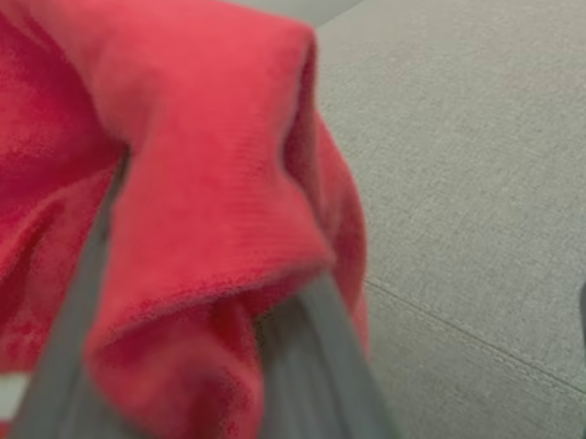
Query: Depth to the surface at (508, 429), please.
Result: 436 mm.
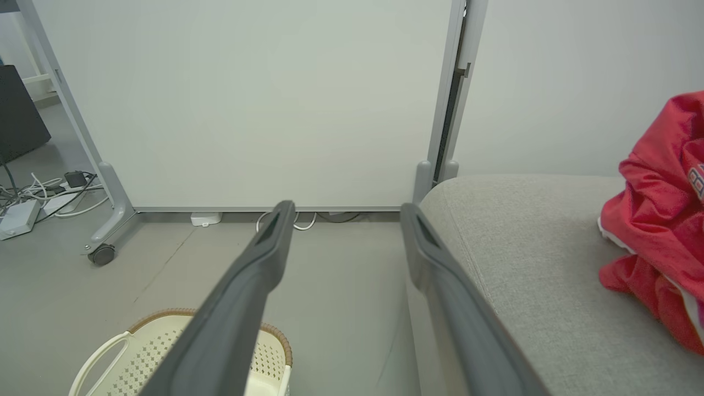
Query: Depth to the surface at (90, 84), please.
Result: 663 mm.
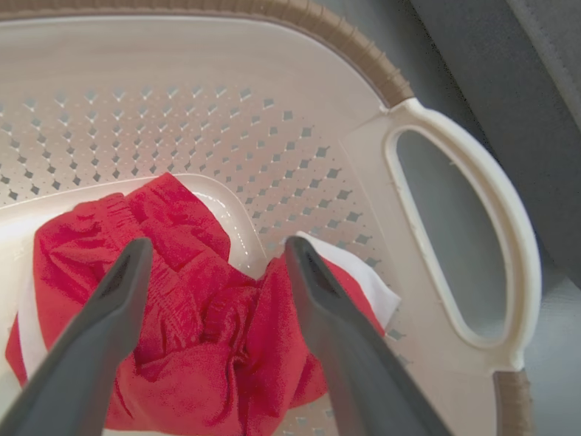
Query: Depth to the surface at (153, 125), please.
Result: 192 mm.
